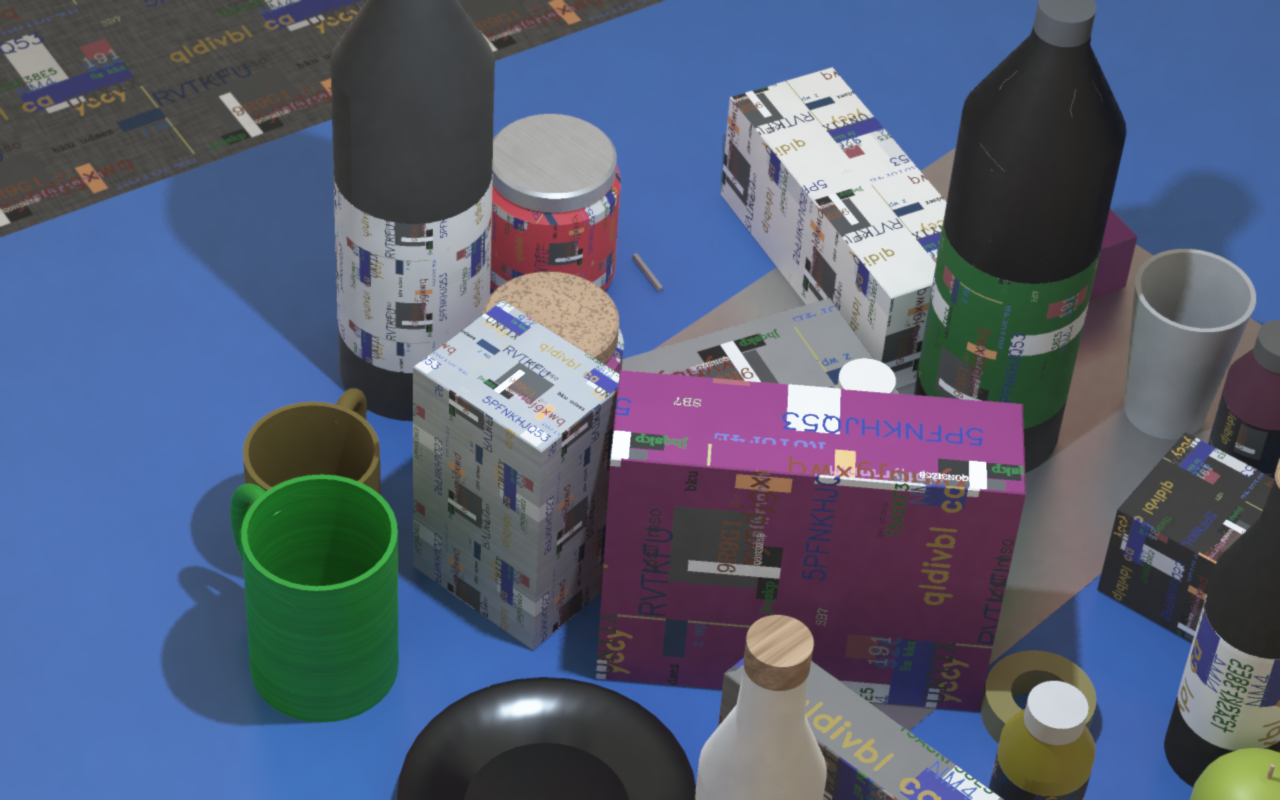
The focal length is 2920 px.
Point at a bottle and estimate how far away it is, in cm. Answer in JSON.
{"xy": [1025, 227], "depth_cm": 155.5}
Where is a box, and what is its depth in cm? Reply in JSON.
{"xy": [809, 532], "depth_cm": 147.8}
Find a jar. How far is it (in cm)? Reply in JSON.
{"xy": [554, 200], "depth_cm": 170.5}
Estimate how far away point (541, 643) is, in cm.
158.9
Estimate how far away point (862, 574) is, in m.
1.499
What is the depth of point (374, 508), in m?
1.521
